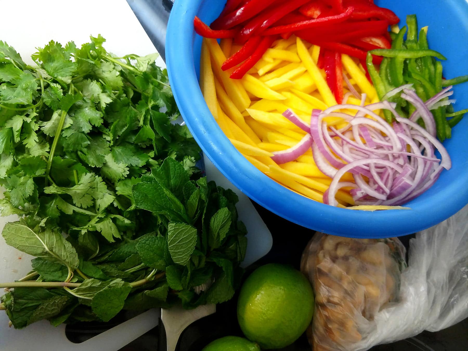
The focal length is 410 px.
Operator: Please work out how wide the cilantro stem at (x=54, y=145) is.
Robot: 0.3 cm
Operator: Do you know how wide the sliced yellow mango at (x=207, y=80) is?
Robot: 1.1 cm
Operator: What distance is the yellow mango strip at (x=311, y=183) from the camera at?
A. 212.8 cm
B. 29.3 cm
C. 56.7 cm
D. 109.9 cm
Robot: B
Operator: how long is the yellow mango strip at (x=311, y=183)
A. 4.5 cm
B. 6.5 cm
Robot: B
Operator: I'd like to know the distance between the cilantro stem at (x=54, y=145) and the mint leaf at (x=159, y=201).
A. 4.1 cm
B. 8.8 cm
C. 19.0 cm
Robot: B
